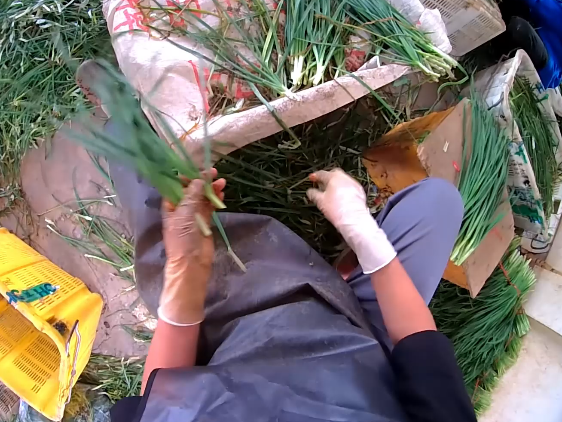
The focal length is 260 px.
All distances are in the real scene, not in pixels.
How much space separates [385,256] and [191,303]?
0.917ft

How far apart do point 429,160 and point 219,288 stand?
1.708 feet

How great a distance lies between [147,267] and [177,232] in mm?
156

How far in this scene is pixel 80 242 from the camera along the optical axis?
0.715 m

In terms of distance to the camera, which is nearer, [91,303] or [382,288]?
[382,288]

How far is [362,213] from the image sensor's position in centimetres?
38.1

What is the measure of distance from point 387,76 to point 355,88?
0.282 ft

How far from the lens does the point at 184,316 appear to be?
32.3 centimetres

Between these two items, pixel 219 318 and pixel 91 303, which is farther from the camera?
pixel 91 303

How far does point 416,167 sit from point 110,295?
3.415 ft

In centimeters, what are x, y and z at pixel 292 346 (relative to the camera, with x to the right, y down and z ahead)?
(1.7, 16.6, 29.7)

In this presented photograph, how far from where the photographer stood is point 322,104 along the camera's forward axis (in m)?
0.442

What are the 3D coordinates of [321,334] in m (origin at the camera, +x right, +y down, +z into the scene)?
(0.053, 0.151, 0.299)

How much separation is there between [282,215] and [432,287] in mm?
385

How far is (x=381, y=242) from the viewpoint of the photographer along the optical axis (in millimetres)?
362

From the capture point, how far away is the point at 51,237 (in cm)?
69.3

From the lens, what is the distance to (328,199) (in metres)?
0.406

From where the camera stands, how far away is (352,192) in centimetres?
39.4

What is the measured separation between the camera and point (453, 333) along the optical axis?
75.3 cm

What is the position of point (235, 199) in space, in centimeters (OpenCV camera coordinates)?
(-9.8, -2.6, 56.7)
